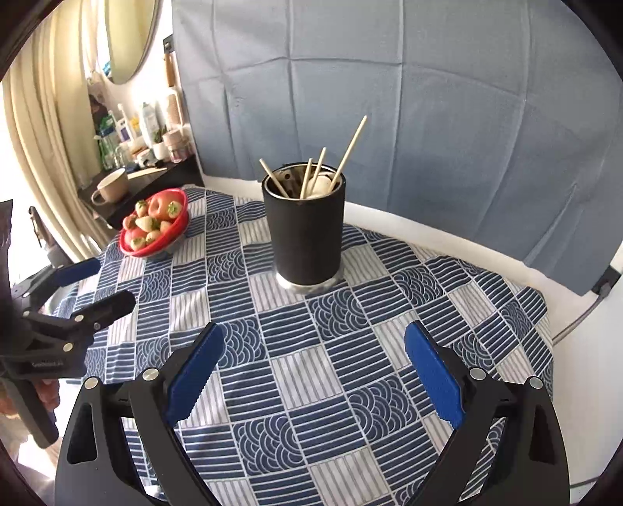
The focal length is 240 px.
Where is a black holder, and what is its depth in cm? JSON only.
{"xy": [306, 229], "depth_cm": 28.6}
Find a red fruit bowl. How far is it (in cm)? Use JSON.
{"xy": [178, 227], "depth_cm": 39.2}
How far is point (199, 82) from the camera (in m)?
0.442
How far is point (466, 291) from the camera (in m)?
0.350
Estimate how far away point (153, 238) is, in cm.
36.6
